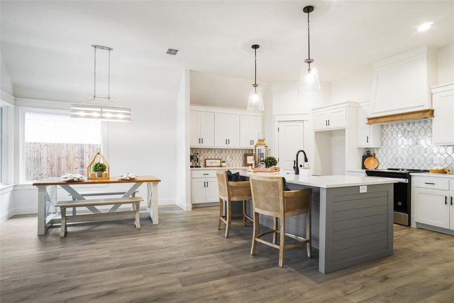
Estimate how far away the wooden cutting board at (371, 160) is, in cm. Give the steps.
Endpoints: (373, 152), (373, 169)
Physical span ~ 34.0 cm
Span in the image = 169 - 152 = 17 px
Focal length ~ 270 px
Depth = focal length * physical span / span in the image = 270 * 34.0 / 17 = 540.0 cm
